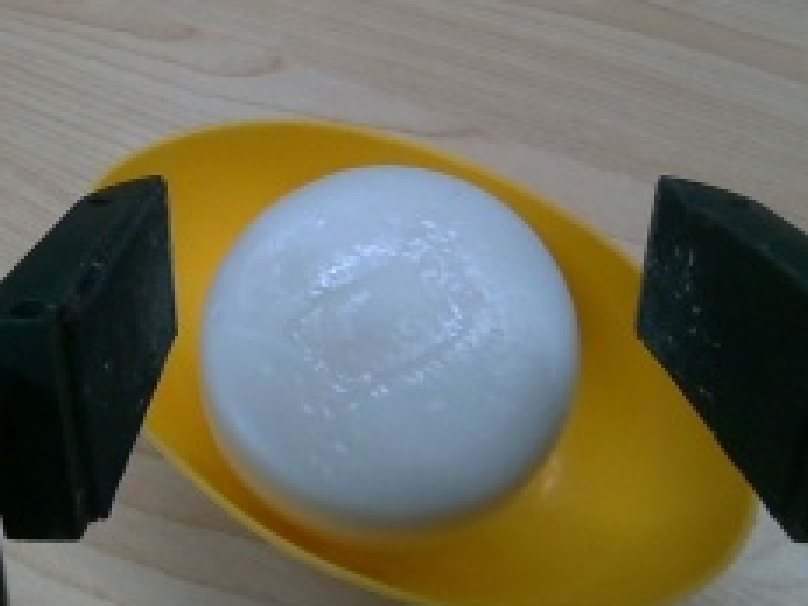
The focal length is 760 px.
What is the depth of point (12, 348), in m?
0.07
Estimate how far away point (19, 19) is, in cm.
25.6
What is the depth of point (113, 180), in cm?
15.5
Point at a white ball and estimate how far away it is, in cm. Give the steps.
Position in the image: (393, 341)
Edge pixels: (201, 348), (578, 348)
Apparent size = 578 − 201 = 377 px
Actual size ≈ 6.2 cm
Distance from the camera = focal length × actual size / apparent size = 760 × 6.2 / 377 = 12.5 cm
